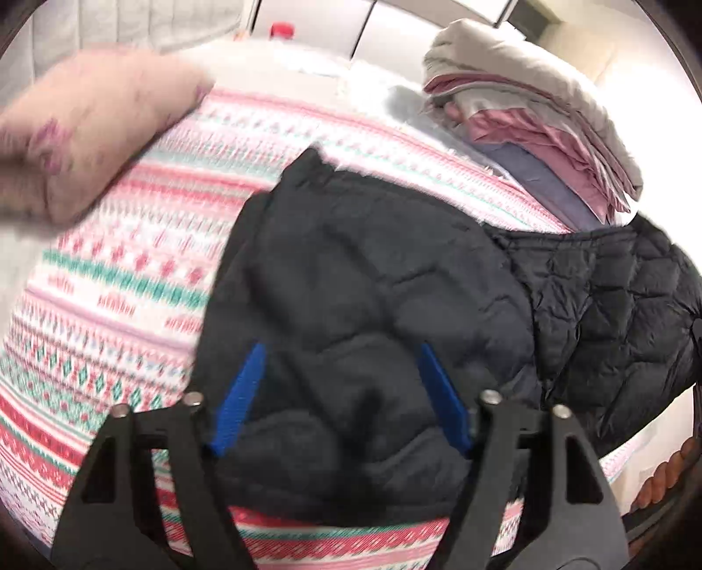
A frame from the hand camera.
* **the spot at pixel x=290, y=371 distance from lens:** 16.1 cm
* **the patterned bedspread seen at x=131, y=285 behind the spot at pixel x=380, y=420 (depth):** 3.0 cm
* **the spot at pixel x=278, y=96 ↔ the spot at pixel x=262, y=122 distance:** 15.1 cm
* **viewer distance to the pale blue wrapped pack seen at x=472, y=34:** not in this picture
